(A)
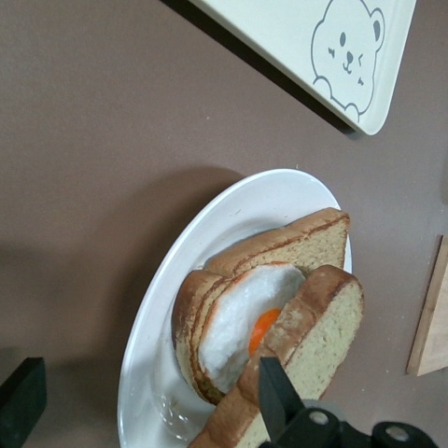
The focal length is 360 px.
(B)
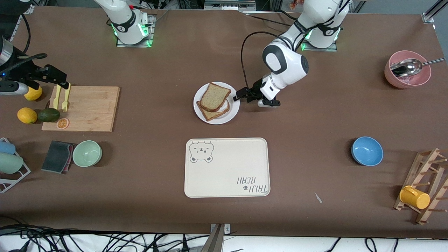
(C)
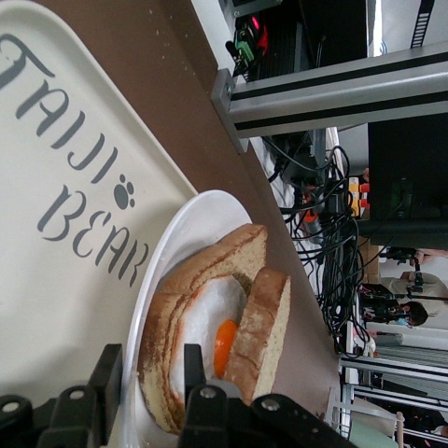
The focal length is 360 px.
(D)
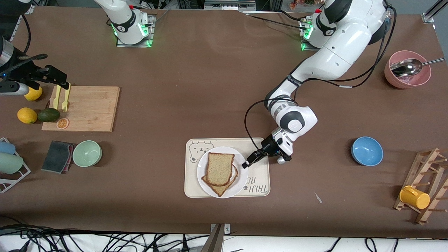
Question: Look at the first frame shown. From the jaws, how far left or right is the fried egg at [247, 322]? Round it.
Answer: Right: 5 centimeters

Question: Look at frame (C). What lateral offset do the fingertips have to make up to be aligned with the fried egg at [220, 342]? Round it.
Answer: Right: 4 centimeters

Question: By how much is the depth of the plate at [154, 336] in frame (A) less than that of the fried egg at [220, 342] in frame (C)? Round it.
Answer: 4 centimeters

